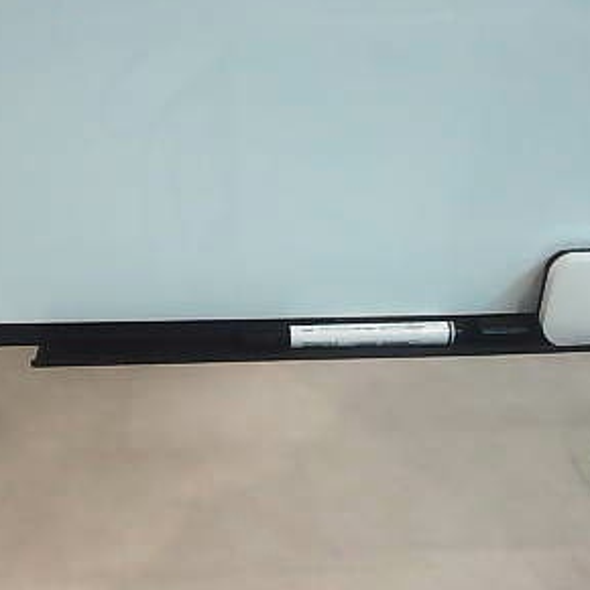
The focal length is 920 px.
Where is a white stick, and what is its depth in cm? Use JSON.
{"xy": [371, 334], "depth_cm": 60.0}
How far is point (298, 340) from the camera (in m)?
0.597
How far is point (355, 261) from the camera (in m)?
0.586
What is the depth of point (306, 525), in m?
1.494
